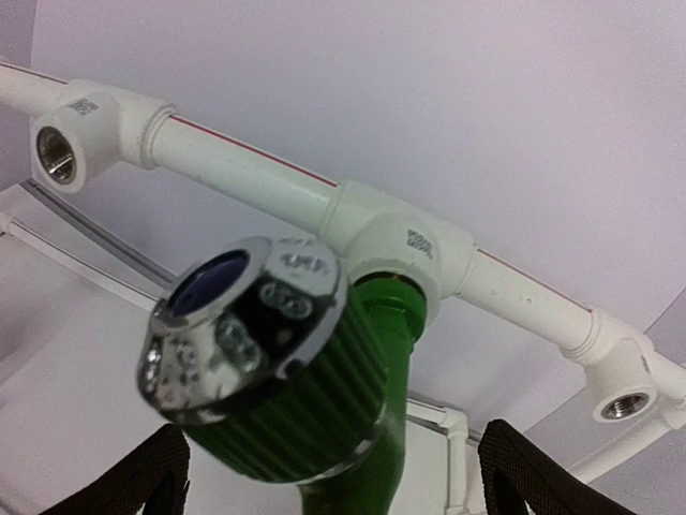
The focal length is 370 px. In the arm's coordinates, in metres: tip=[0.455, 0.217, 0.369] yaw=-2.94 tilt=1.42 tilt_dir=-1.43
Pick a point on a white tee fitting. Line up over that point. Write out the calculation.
White tee fitting: pixel (101, 126)
Where the gripper would land: below the picture
Gap right in the picture ≈ -0.119 m
Gap up in the picture ≈ 0.092 m
Picture right, in the arm's axes = (cos(yaw), sin(yaw)) = (cos(-2.94), sin(-2.94)) = (-0.980, -0.200)
Picture up, in the arm's axes = (-sin(yaw), cos(yaw)) = (0.200, -0.980)
Move = gap right · picture right + gap up · picture up = -0.119 · (-0.980, -0.200) + 0.092 · (0.200, -0.980) = (0.135, -0.066) m
New position = tip + move = (0.455, 0.217) + (0.135, -0.066) = (0.590, 0.151) m
Length of the move = √(0.135² + (-0.066)²) = 0.150 m
Lined up already (within 0.02 m)? 0.150 ≥ 0.02, so no
